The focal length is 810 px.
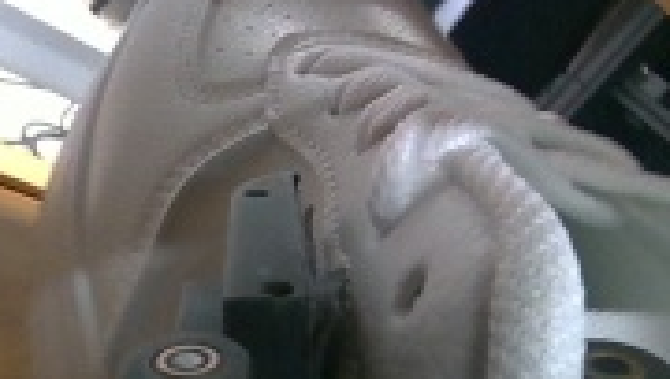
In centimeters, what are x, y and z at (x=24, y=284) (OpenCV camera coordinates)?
(-8.5, 2.6, 21.7)

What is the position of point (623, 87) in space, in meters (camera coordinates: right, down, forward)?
(0.474, -0.166, 1.371)

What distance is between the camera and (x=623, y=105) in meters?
1.366

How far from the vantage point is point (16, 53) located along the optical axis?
1755 millimetres

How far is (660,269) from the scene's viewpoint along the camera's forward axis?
0.350 feet

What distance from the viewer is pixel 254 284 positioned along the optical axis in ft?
0.274

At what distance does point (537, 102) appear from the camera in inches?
57.82

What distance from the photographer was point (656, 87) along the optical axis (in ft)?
4.415

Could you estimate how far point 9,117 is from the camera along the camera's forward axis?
2.167 meters

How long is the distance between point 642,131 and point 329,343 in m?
1.361

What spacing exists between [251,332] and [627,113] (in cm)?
137.6

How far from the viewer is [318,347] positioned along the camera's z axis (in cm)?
8.2

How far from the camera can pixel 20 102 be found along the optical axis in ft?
7.452

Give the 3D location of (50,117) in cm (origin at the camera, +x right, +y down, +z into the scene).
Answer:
(-82.7, -20.8, 233.2)
